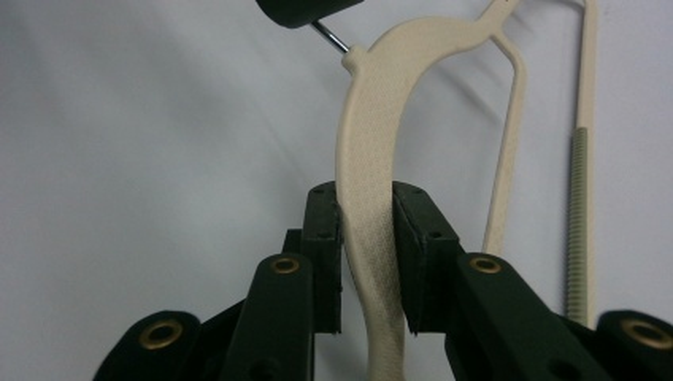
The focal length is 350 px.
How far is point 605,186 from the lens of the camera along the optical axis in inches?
6.48

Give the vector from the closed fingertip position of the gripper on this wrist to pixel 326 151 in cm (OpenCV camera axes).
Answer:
(-1.3, -2.3, 3.1)

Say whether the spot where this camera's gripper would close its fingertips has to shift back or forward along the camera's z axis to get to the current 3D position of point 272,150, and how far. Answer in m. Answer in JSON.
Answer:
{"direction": "forward", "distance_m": 0.027}

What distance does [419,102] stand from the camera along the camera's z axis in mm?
166

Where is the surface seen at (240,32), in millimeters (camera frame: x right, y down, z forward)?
(-47, -77, 168)

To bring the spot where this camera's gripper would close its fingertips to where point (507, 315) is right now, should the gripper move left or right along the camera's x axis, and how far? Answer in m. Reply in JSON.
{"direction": "right", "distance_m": 0.018}

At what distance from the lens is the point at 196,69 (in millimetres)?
152

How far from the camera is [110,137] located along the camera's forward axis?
12.9 centimetres

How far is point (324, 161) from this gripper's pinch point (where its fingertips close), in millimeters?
37

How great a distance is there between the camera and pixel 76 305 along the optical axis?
10.1 centimetres

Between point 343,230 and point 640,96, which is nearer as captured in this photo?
point 343,230

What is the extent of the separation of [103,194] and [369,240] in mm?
96

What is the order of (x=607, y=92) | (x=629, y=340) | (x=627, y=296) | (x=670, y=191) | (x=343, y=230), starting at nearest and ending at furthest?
(x=629, y=340) < (x=343, y=230) < (x=627, y=296) < (x=670, y=191) < (x=607, y=92)

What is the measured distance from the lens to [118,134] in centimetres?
13.0

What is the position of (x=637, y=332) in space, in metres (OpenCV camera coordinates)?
(0.048, 0.023, 0.055)

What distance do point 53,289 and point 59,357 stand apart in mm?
20

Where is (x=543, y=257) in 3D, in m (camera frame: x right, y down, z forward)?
(0.084, 0.028, 0.139)

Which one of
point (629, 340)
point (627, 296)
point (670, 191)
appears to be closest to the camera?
point (629, 340)

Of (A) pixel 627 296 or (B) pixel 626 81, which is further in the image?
(B) pixel 626 81

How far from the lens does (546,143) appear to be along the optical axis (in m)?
0.17

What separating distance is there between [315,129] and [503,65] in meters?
0.12

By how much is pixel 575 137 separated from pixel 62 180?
0.744 ft

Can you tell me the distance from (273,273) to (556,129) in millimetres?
175

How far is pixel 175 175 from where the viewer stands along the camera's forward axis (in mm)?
126

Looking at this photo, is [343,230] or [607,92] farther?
[607,92]

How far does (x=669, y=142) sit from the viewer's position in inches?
7.46
